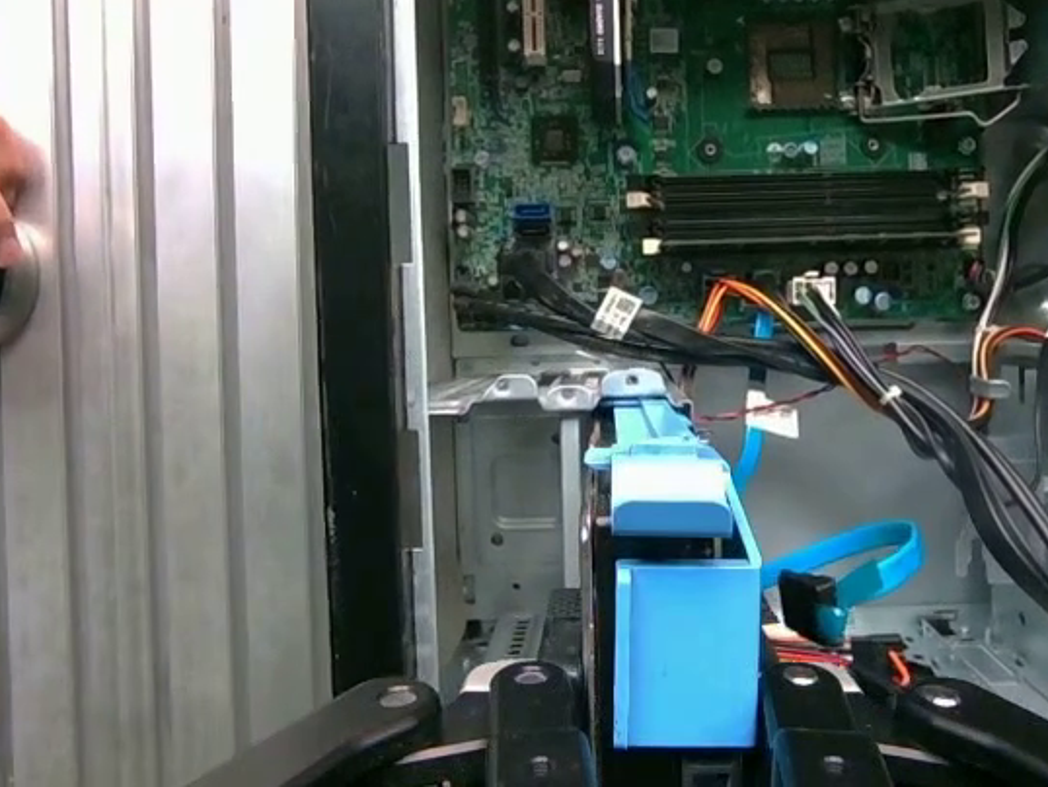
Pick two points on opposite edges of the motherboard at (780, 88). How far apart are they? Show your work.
Real span ≈ 24.7 cm
Opposite edges: (449, 88), (1013, 88)
Span in the image = 1013 - 449 = 564 px
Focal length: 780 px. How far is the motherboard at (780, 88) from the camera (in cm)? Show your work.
Distance = focal length · real span / span in the image = 780 · 24.7 / 564 = 34.2 cm
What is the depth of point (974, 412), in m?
0.331
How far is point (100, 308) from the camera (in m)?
0.377
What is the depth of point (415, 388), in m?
0.206
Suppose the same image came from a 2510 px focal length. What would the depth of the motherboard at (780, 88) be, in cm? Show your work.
Distance = focal length · real span / span in the image = 2510 · 24.7 / 564 = 109.9 cm
